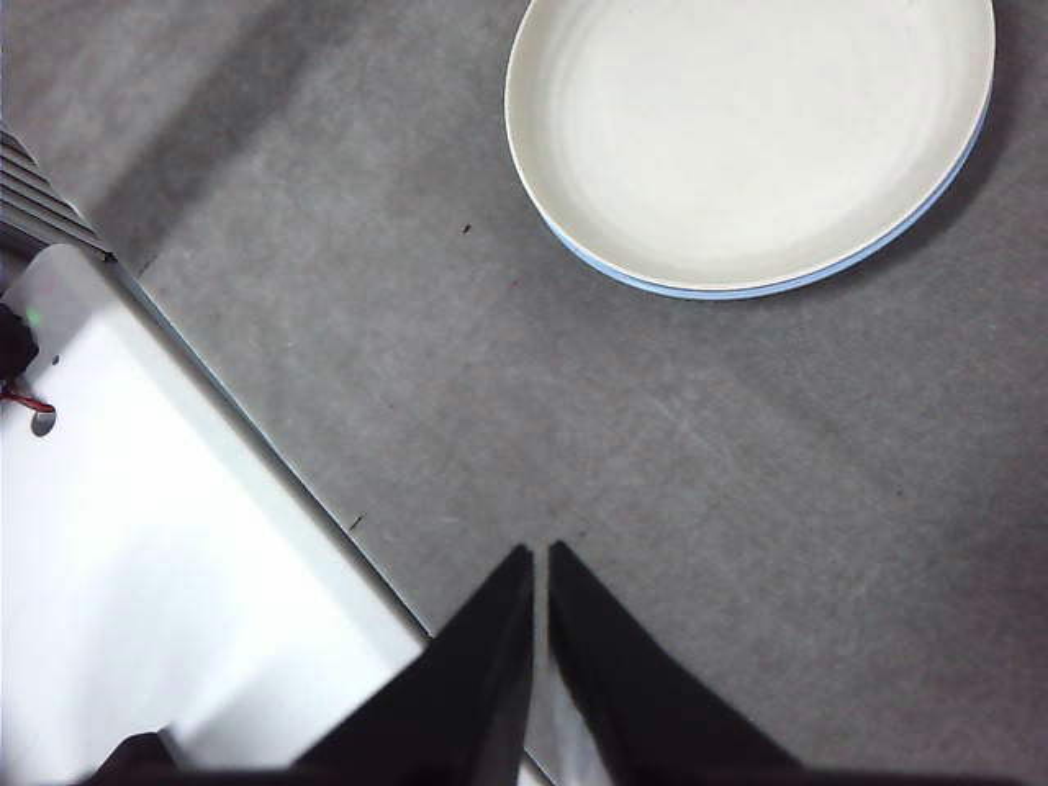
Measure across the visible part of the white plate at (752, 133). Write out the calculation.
Real span: about 18.9 cm
Edges: (510, 149), (970, 149)
Span in pixels = 970 - 510 = 460 px
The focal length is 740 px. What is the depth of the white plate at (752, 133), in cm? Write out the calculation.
Distance from the camera = focal length * real span / span in pixels = 740 * 18.9 / 460 = 30.4 cm
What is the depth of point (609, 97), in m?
0.36
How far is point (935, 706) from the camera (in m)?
0.26
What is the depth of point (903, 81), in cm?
31.1
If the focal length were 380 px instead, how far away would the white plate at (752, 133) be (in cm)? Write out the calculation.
Distance from the camera = focal length * real span / span in pixels = 380 * 18.9 / 460 = 15.6 cm
